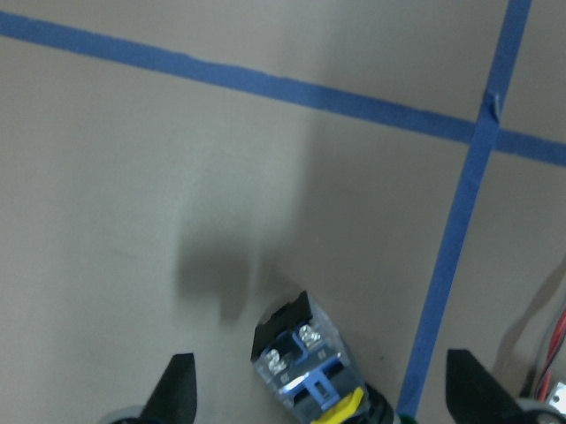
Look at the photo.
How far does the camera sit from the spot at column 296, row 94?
179 millimetres
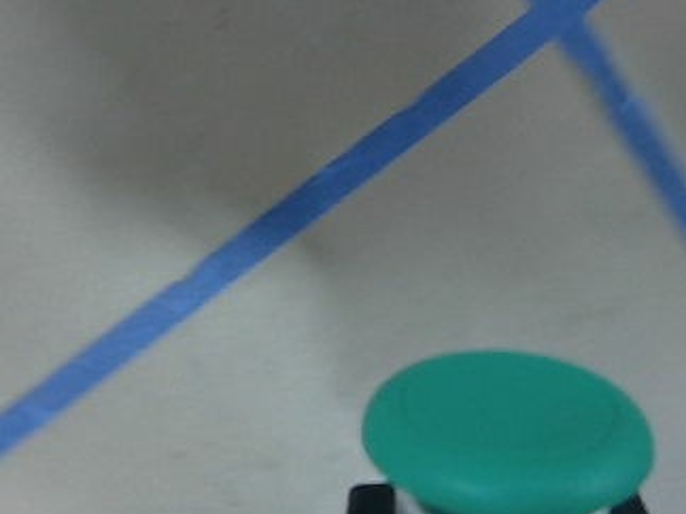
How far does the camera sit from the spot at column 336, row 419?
280 millimetres
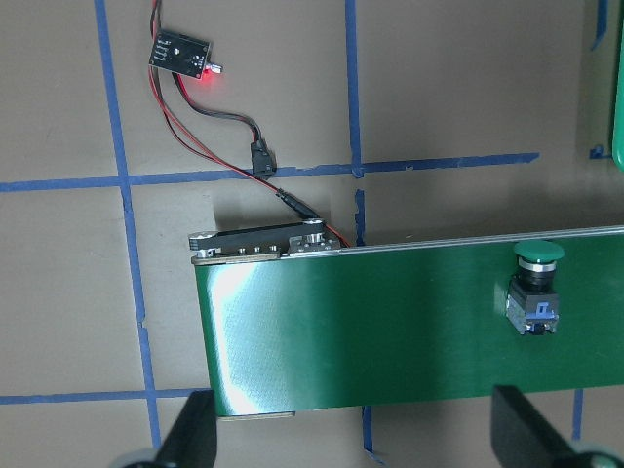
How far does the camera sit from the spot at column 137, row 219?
473 millimetres
